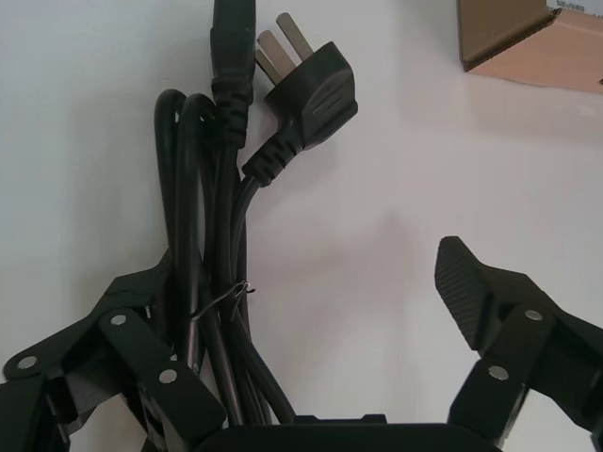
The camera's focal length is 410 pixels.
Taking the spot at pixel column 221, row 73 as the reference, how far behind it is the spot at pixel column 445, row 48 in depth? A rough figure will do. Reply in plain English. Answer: In this image, the spot at pixel column 445, row 48 is behind the spot at pixel column 221, row 73 by roughly 67 millimeters.
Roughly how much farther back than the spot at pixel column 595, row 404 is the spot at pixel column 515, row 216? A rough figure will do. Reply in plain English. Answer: Relative to the camera, the spot at pixel column 515, row 216 is deeper than the spot at pixel column 595, row 404 by 117 millimeters.
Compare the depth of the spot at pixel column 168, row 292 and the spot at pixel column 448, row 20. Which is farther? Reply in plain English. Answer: Of the spot at pixel column 168, row 292 and the spot at pixel column 448, row 20, the more remote from the camera is the spot at pixel column 448, row 20.
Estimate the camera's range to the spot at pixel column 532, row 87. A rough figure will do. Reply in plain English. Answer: The image puts the spot at pixel column 532, row 87 at a depth of 230 millimeters.
